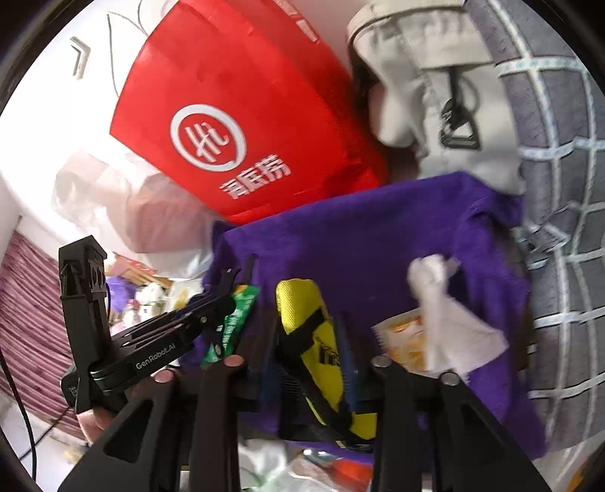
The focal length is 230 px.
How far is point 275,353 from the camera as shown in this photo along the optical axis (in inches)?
3.43

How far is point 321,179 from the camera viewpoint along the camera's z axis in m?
0.213

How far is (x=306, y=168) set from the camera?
204mm

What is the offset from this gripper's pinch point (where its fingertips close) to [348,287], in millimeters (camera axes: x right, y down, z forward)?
(35, -10, 77)

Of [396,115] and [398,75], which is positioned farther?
[396,115]

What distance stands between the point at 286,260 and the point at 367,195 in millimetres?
121

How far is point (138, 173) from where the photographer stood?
305 mm

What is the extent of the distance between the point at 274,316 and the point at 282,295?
0.011 meters

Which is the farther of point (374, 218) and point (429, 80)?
point (374, 218)

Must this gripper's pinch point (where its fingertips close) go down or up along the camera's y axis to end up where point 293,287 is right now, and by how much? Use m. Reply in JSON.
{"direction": "up", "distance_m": 0.022}

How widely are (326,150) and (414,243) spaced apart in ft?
0.353

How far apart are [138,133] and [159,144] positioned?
0.109 ft

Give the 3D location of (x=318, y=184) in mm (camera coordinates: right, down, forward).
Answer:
(11, -70, 219)

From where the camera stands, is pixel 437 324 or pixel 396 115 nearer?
pixel 437 324

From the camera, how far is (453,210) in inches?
5.91

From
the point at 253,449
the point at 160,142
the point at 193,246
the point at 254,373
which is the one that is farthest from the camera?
the point at 193,246

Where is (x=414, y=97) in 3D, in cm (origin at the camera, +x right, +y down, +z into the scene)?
(8.2, -12.2, 13.3)

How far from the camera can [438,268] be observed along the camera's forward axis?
143 millimetres

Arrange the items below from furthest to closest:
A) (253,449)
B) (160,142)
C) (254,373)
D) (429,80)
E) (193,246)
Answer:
(193,246), (160,142), (253,449), (429,80), (254,373)

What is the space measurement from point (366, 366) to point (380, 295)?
11.4 centimetres

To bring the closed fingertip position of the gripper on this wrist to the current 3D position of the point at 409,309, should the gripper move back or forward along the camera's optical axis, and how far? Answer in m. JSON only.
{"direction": "forward", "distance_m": 0.028}

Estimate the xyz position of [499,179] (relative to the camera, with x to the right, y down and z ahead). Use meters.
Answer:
(0.146, -0.059, 0.125)

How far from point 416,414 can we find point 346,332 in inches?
1.94

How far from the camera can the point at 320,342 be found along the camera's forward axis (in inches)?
4.01

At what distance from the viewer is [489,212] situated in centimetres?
11.7

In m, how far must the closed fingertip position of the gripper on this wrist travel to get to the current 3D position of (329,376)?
0.040

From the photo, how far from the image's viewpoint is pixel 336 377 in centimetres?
9.4
